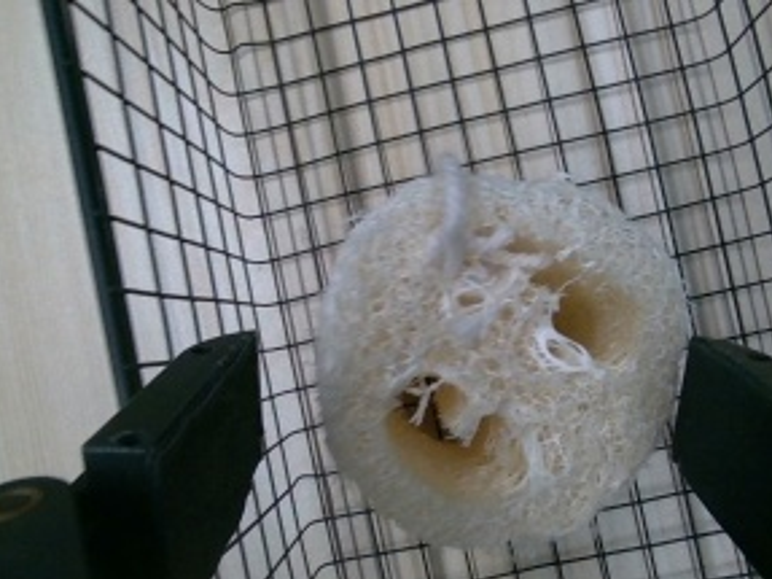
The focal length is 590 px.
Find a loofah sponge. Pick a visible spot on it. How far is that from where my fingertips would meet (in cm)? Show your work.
Where the fingertips would meet: at (456, 357), depth ≈ 11.2 cm
Loofah sponge: at (504, 321), depth ≈ 8.9 cm
Forward = object depth - fingertip depth = 8.9 - 11.2 = -2.3 cm
Right of the fingertips ≈ 0.5 cm
Down from the fingertips ≈ -0.7 cm
Total distance = sqrt(forward^2 + right^2 + down^2) = sqrt((-2.3)^2 + 0.5^2 + (-0.7)^2) = 2.5 cm
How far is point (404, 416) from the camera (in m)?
0.093
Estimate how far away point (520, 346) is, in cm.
9.1
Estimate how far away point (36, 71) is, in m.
0.185
